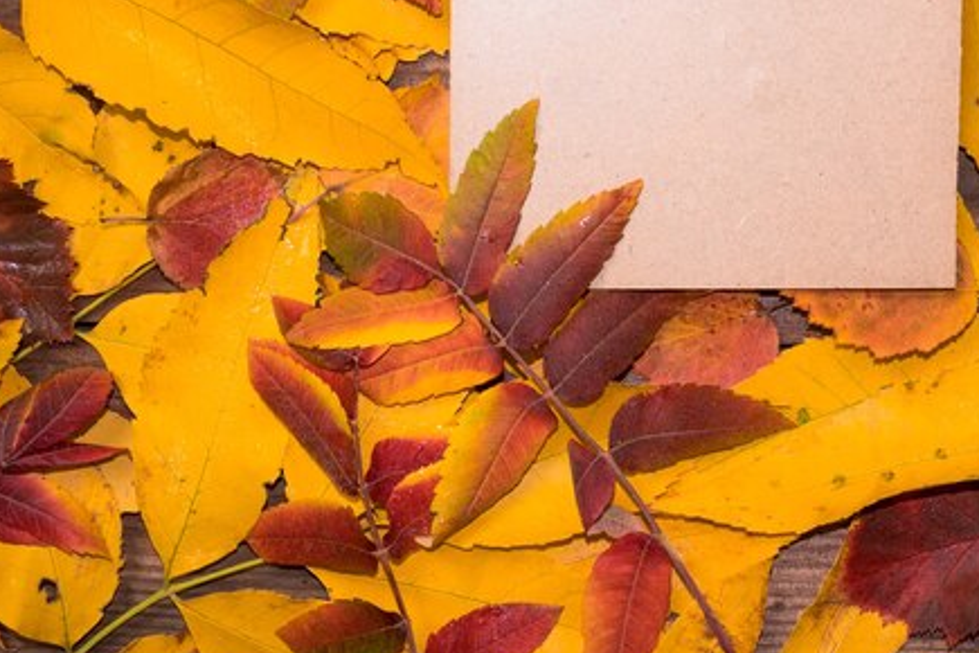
camera to the brown leaf near (948,561) distance pls About 47.4 cm from the camera.
In the actual world, the leaf stem near (151,602) is how far from the yellow autumn leaf near (930,437)? ~20.7 cm
